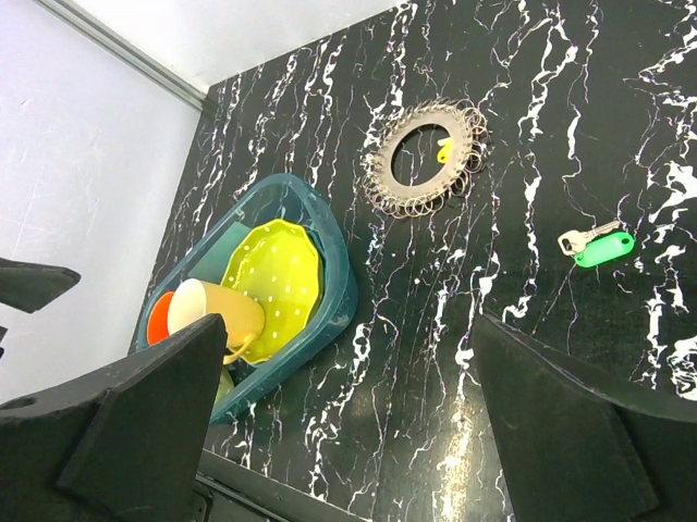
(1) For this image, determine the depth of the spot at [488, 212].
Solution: Roughly 46.0cm.
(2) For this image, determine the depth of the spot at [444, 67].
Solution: Roughly 56.1cm.
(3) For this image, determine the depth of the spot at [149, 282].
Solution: Roughly 85.7cm.
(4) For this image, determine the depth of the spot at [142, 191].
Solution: Roughly 89.6cm.
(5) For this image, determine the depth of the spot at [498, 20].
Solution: Roughly 53.3cm.
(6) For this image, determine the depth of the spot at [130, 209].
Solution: Roughly 87.8cm.
